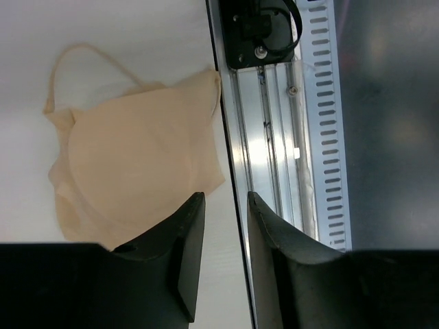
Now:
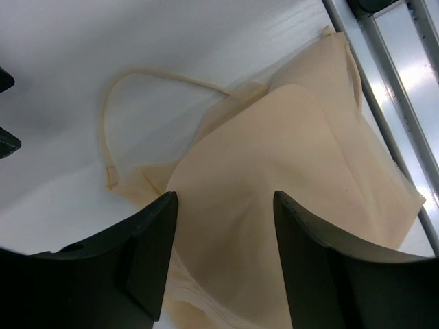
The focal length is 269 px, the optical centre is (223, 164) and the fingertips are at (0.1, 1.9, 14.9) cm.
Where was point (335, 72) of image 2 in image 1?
[205, 92]
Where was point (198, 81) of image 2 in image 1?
[126, 69]
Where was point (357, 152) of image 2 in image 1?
[200, 143]
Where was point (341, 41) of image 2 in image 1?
[215, 76]
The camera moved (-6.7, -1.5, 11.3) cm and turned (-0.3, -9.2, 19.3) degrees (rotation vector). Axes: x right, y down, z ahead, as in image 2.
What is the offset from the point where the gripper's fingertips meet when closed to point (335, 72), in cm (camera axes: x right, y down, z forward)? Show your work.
In image 1: (205, 92)
Lens distortion: small
Corrected for the turn = (205, 92) rotated by (0.3, 9.2, -19.3) degrees = (224, 94)
Parallax in x = 224 - 335 = -111 px
Pixels from centre = 224 - 223 = 1 px
Depth = (focal length × move right - pixels from centre × move ahead) / parallax = (269 × (-6.7) - 1 × 11.3) / (-111) = (-1802.3 - 11.3) / (-111) = -1813.6 / (-111) = 16.3 cm
Right of the camera ≈ 6.9 cm
Down from the camera ≈ -5.7 cm
Offset = (right, down, depth) - fingertips = (6.9, -5.7, 16.3) - (0.1, 1.9, 14.9) = (6.8, -7.6, 1.4) cm
Between the fingers? no
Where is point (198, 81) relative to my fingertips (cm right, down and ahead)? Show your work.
In image 1: (126, 69)
Lens distortion: small
Corrected for the turn = (126, 69) rotated by (0.3, 9.2, -19.3) degrees = (147, 101)
Parallax in x = 147 - 198 = -51 px
Pixels from centre = 147 - 223 = -76 px
Depth = (focal length × move right - pixels from centre × move ahead) / parallax = (269 × (-6.7) - (-76) × 11.3) / (-51) = (-1802.3 - (-858.8)) / (-51) = -943.5 / (-51) = 18.5 cm
Right of the camera = (x - centre x) × depth / focal length = (198 - 223) × 18.5 / 269 = -1.7 cm
Down from the camera = (y - centre y) × depth / focal length = (81 - 164) × 18.5 / 269 = -5.7 cm
Offset = (right, down, depth) - fingertips = (-1.7, -5.7, 18.5) - (0.1, 1.9, 14.9) = (-1.8, -7.6, 3.6) cm
Between the fingers? no
